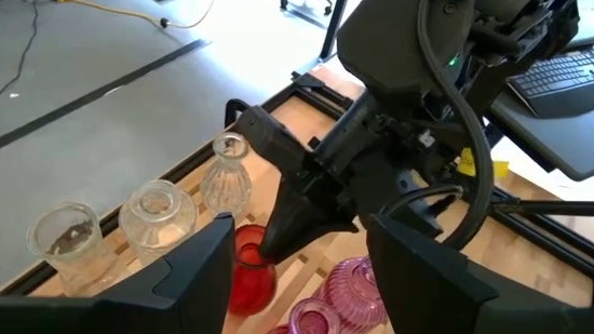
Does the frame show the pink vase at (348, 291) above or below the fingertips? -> below
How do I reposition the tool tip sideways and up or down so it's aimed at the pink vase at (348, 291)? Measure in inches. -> 2.3 right, then 5.8 down
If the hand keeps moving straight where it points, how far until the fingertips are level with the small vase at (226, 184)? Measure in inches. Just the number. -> 10.5
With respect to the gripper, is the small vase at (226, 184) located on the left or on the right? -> left
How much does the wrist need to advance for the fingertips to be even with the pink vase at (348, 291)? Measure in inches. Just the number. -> 5.9
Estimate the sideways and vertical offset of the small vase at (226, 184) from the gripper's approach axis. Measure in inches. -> 2.3 left, then 3.9 down
